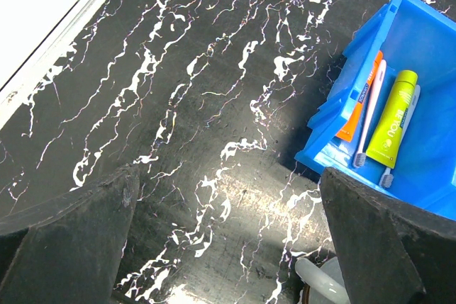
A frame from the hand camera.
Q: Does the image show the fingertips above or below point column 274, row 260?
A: above
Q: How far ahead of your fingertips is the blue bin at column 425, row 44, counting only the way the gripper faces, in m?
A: 0.282
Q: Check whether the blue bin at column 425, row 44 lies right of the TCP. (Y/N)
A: Y
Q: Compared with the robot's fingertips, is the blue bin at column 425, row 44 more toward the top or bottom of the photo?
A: top
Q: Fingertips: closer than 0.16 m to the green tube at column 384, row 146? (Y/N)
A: N
